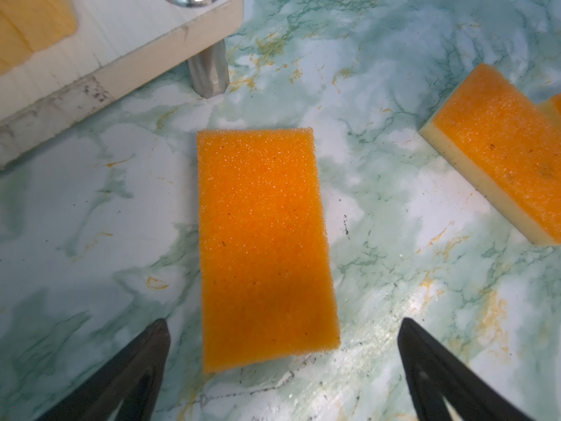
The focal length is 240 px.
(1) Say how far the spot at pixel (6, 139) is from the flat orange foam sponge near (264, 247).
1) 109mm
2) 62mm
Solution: 1)
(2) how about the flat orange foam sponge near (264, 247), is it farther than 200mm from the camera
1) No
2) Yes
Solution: 1)
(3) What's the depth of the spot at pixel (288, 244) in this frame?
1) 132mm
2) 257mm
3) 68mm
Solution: 1)
